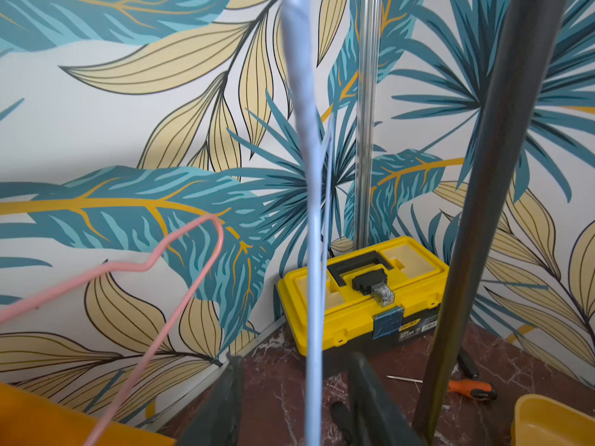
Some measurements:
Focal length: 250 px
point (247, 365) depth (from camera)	576 mm
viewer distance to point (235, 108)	442 mm
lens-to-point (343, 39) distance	548 mm
